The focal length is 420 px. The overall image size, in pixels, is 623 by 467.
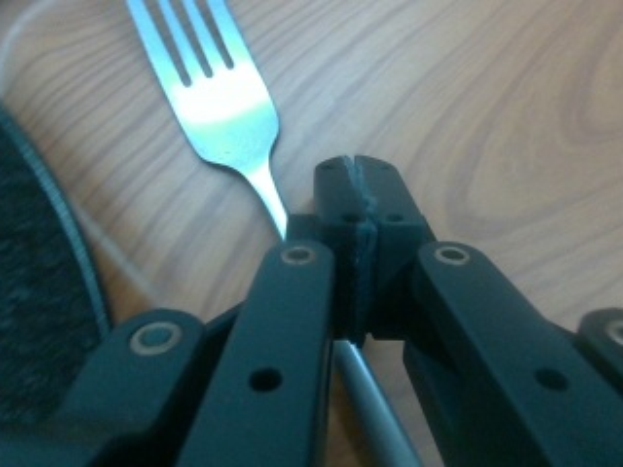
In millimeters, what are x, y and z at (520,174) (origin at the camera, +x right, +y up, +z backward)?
(59, 17, -117)

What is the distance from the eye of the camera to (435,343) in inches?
3.10

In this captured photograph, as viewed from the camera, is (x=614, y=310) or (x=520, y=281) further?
(x=520, y=281)

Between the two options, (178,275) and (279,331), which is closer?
(279,331)

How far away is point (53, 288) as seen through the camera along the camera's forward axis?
0.084 metres

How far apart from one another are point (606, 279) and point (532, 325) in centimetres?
7.7

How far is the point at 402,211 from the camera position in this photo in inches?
3.34

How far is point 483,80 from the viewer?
11.7 centimetres

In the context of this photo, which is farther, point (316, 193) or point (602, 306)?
point (602, 306)

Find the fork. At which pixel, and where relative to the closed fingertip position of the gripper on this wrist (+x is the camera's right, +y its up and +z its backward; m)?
(228, 107), offset (-0.029, 0.028, -0.001)

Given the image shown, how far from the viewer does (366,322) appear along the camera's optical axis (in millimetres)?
89

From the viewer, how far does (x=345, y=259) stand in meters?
0.085

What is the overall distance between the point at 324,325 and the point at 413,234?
0.096ft

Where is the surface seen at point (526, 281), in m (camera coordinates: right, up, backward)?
(0.059, -0.013, -0.114)

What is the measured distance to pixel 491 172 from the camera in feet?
0.379

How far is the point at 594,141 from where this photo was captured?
4.73 inches

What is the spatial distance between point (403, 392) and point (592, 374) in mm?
60
